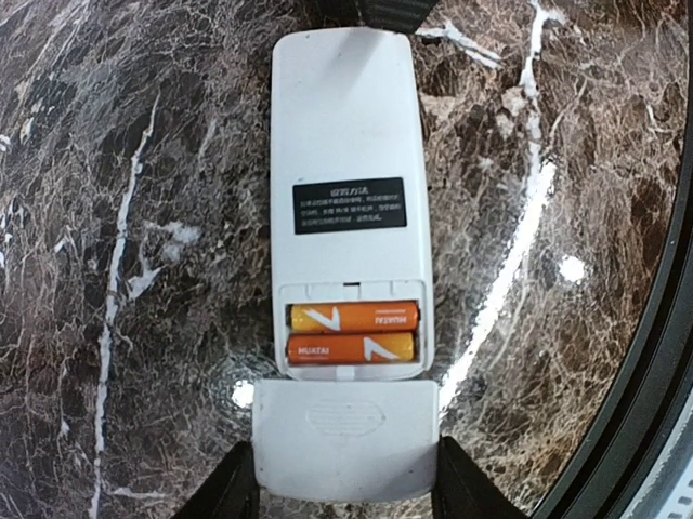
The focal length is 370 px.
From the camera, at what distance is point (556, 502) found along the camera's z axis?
0.125 metres

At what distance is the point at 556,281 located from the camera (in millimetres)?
132

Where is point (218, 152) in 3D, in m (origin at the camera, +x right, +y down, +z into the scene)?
(-0.049, -0.045, 0.144)

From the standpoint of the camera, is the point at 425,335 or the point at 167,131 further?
the point at 167,131

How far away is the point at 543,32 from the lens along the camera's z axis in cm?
13.7

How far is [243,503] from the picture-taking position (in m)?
0.079

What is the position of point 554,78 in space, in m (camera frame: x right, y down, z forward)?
(0.099, -0.083, 0.135)

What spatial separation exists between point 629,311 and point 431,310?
0.098 m

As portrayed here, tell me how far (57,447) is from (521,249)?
0.810 feet

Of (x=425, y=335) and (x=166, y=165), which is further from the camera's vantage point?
(x=166, y=165)

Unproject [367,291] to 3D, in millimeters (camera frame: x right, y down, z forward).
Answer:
(10, 10, 122)

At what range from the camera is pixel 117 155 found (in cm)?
14.8

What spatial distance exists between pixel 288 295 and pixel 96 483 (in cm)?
15.2

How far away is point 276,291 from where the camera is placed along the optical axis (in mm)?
123

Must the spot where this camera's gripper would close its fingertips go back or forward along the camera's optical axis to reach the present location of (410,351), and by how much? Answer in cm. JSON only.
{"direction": "forward", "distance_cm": 3.0}

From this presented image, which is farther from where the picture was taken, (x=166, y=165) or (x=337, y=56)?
(x=166, y=165)

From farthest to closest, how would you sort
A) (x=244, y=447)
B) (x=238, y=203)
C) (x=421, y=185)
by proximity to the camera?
(x=238, y=203), (x=421, y=185), (x=244, y=447)

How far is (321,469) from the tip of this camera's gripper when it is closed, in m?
0.009

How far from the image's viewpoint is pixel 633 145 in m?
0.131

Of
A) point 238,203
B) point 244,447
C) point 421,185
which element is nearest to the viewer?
point 244,447

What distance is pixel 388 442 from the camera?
86 millimetres

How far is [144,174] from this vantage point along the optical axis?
0.146m

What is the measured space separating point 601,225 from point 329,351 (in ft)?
0.409

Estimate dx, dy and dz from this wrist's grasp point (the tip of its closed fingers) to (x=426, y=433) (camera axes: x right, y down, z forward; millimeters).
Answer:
(20, -10, -6)

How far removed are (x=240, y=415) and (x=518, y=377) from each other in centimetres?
11.2

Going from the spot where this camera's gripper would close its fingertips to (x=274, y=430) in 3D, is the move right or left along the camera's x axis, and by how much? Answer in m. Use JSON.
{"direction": "left", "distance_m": 0.019}

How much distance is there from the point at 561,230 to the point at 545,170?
0.026 metres
